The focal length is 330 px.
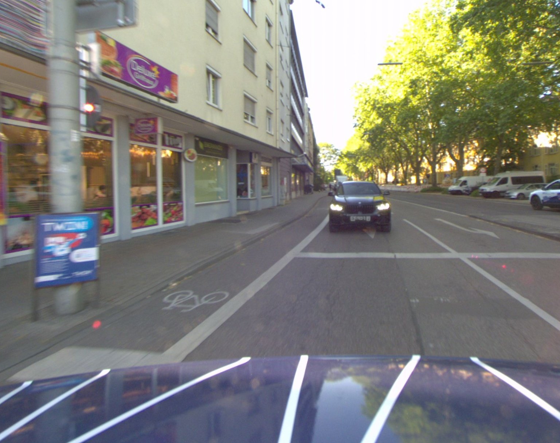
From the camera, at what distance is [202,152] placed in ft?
40.6

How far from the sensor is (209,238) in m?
9.88

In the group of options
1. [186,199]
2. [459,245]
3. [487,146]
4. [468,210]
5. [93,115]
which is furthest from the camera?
[487,146]

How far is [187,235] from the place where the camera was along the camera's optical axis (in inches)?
411

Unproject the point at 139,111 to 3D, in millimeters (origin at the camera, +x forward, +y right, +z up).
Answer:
(7393, -3088, 2438)

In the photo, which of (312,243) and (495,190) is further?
(495,190)

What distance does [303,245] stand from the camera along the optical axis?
9.41 m

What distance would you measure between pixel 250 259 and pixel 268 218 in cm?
767

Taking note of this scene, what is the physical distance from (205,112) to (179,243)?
18.0 ft

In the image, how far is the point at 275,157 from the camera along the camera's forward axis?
20210 millimetres

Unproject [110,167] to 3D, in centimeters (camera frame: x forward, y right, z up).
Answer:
(828, -408, 134)

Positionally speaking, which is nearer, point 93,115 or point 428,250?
point 93,115

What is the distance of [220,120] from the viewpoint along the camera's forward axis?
43.5 ft

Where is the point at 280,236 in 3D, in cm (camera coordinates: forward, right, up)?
(1115, 3, -46)

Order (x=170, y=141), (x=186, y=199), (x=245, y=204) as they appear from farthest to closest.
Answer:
1. (x=245, y=204)
2. (x=186, y=199)
3. (x=170, y=141)

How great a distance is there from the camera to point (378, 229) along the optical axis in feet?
33.3

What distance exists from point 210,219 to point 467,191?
3521cm

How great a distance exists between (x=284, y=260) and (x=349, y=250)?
94.2 inches

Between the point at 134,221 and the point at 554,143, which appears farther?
the point at 554,143

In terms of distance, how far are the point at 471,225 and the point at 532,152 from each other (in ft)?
144

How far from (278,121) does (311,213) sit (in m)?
6.30

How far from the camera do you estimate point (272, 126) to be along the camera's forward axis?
20.1m

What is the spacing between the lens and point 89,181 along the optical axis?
40.9 ft
